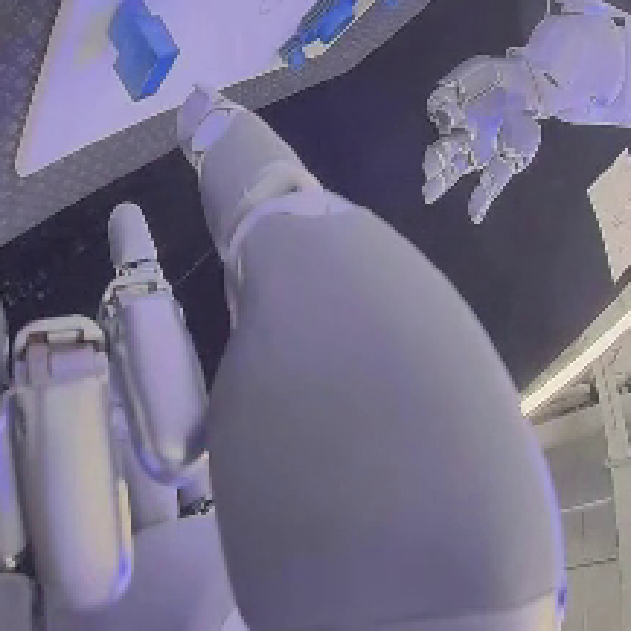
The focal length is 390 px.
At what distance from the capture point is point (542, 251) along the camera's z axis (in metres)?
1.186

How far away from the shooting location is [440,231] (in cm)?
117.8

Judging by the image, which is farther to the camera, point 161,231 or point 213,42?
point 161,231

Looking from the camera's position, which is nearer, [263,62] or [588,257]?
[263,62]

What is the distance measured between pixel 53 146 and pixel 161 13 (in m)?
0.080

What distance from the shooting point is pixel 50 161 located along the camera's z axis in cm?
17.0

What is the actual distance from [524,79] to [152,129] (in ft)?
1.142

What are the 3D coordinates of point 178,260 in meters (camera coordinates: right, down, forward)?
(-0.328, -0.106, 0.902)

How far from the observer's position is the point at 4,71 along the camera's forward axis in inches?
3.63

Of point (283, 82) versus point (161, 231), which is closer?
point (283, 82)

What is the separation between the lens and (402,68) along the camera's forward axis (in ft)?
3.371

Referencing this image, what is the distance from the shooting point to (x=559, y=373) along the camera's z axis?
8.266ft

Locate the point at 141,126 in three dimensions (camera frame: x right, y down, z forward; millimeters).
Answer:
(-117, -104, 237)

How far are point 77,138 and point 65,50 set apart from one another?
0.077 meters

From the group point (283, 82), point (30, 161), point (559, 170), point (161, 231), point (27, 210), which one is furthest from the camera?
point (559, 170)

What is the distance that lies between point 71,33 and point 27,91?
2.9 cm

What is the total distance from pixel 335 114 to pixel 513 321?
79.6 cm

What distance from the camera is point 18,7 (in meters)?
0.077

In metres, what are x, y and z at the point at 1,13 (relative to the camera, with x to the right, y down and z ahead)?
(-0.086, -0.069, 0.073)

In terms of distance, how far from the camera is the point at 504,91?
1.119 feet

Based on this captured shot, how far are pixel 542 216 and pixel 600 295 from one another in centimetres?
35.5

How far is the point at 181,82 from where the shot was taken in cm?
22.4

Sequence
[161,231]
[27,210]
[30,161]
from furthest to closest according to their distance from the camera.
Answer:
[161,231]
[27,210]
[30,161]
